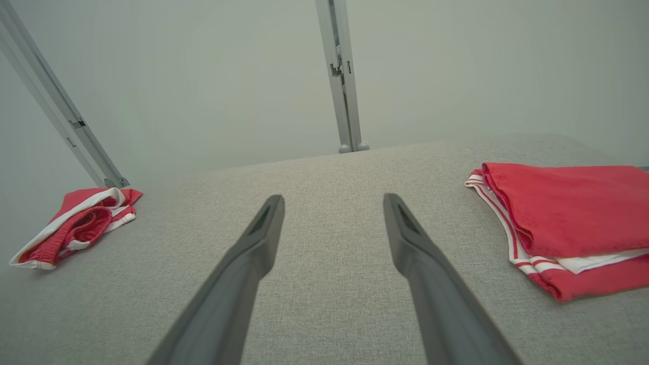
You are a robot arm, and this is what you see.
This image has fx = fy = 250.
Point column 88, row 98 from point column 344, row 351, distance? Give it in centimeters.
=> 119.4 centimeters
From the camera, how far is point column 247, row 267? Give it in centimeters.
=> 7.4 centimeters
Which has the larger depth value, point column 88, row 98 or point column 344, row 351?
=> point column 88, row 98
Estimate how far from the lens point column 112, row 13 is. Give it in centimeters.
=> 72.6 centimeters
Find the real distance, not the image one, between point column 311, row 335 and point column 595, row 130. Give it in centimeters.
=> 100.5 centimeters
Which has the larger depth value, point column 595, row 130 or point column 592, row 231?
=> point column 595, row 130
